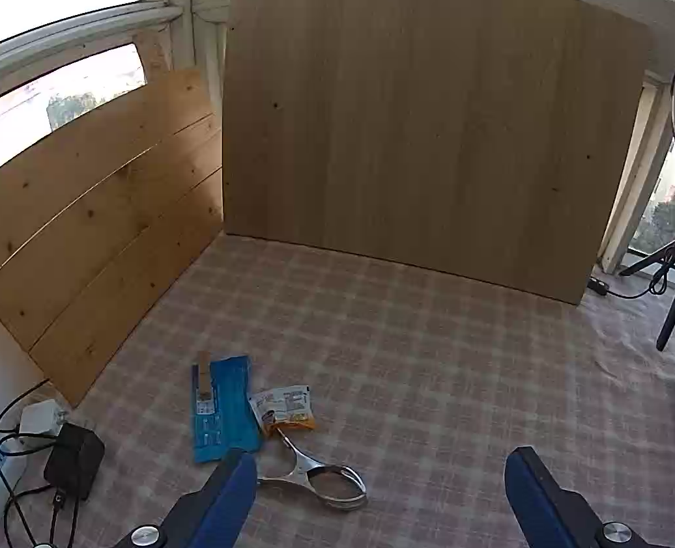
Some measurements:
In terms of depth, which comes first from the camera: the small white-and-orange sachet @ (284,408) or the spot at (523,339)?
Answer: The small white-and-orange sachet @ (284,408)
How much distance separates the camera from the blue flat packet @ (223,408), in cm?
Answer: Approx. 36.9 centimetres
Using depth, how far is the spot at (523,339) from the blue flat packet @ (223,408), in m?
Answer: Approx. 0.347 metres
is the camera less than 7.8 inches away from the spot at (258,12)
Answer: No
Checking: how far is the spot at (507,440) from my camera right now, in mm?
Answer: Approx. 333 millimetres
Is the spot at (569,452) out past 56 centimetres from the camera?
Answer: No
